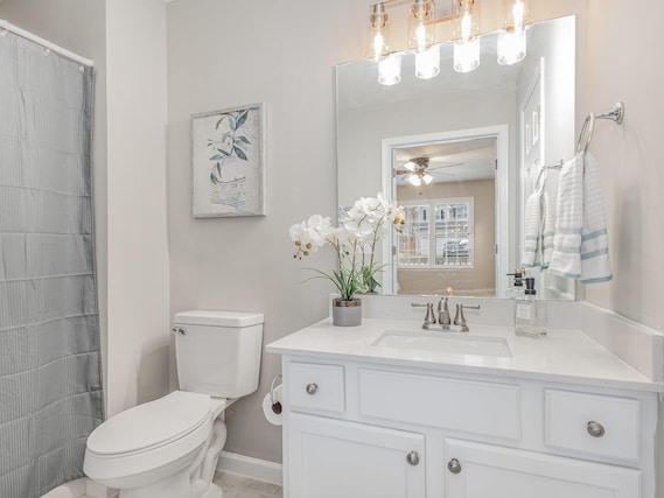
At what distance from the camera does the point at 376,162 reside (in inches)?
69.3

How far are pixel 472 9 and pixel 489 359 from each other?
1.35 metres

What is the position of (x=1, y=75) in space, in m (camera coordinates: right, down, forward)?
(-1.26, -0.66, 1.47)

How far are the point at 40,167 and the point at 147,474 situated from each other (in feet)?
4.19

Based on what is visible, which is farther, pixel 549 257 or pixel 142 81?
pixel 142 81

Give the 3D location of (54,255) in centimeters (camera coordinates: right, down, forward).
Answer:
(-119, 3, 166)

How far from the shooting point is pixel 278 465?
1.93 metres

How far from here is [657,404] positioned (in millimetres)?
941

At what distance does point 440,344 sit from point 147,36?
2.09 m

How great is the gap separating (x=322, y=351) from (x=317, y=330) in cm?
31

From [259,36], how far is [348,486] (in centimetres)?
198

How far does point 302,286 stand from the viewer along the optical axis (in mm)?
1882

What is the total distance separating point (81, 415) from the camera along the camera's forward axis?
1.73m

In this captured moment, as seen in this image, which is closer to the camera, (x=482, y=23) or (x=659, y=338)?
(x=659, y=338)

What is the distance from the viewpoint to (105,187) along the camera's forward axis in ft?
5.96

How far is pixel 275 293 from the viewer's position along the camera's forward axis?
1929 mm

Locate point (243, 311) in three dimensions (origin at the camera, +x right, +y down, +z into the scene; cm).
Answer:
(-45, 32, 199)

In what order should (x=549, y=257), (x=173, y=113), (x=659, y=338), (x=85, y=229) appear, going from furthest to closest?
(x=173, y=113)
(x=85, y=229)
(x=549, y=257)
(x=659, y=338)

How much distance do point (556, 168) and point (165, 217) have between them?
187cm

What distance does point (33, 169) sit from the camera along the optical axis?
157 cm

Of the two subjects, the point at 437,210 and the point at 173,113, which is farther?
the point at 173,113

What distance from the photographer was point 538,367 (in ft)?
3.38

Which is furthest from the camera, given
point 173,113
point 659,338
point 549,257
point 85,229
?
point 173,113
